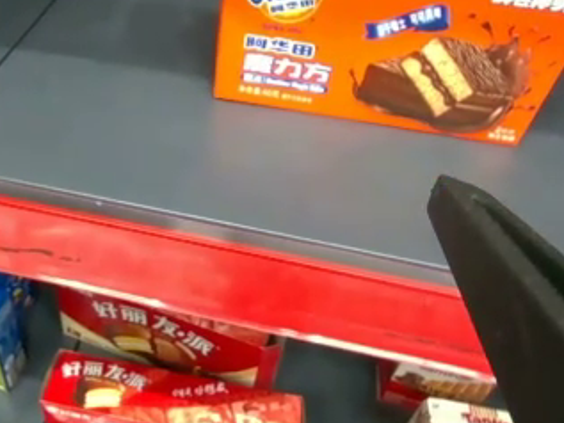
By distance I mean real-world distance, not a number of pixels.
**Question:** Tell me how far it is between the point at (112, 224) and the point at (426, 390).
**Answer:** About 46.5 centimetres apart.

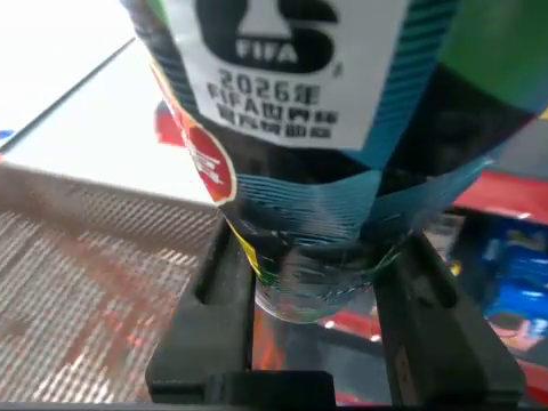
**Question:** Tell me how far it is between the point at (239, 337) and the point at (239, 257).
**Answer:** About 2.3 centimetres apart.

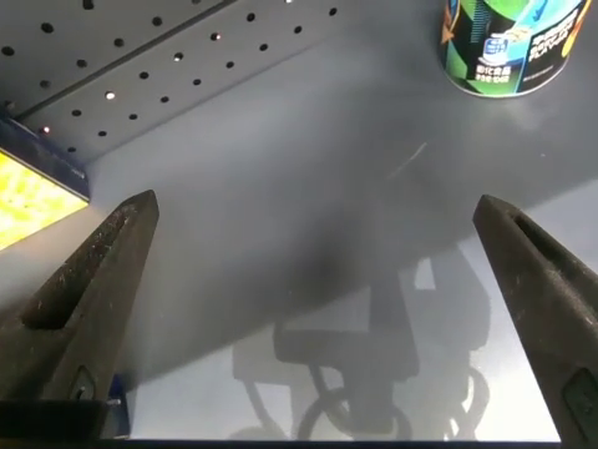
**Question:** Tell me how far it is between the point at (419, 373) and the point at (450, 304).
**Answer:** About 3.3 centimetres apart.

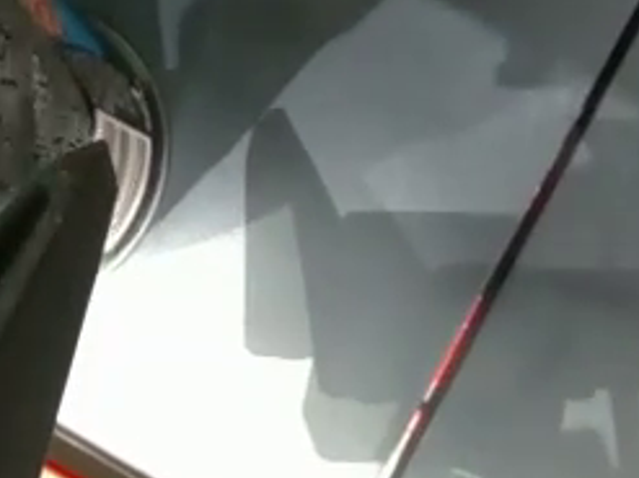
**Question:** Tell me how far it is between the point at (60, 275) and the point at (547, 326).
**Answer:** About 11.8 centimetres apart.

